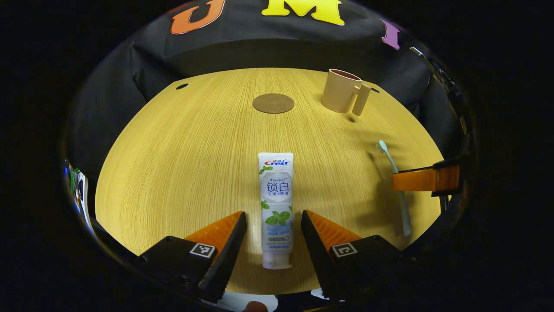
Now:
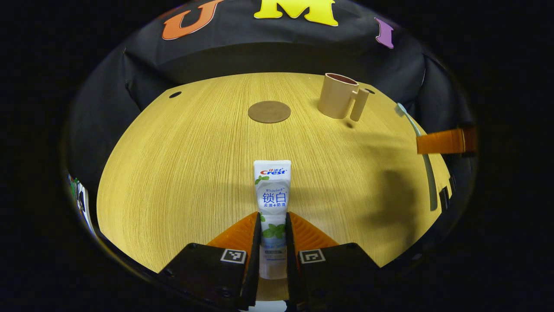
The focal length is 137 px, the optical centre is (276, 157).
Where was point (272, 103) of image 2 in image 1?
[276, 96]
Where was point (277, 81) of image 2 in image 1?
[282, 76]
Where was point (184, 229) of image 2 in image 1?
[181, 213]
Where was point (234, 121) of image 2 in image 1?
[238, 111]
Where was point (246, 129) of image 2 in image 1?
[250, 119]
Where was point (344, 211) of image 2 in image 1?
[343, 200]
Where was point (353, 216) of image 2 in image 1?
[351, 206]
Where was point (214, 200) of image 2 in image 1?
[214, 183]
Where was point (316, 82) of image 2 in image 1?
[320, 78]
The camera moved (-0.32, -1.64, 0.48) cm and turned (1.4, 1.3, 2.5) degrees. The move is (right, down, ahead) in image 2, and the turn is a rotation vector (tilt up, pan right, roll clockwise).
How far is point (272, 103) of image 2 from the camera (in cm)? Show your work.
Same point in image 1: (276, 96)
Lens distortion: too large to triangulate
Depth ~ 28.8 cm
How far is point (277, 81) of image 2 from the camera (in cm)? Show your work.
Same point in image 1: (282, 76)
Lens distortion: too large to triangulate
Depth ~ 39.2 cm
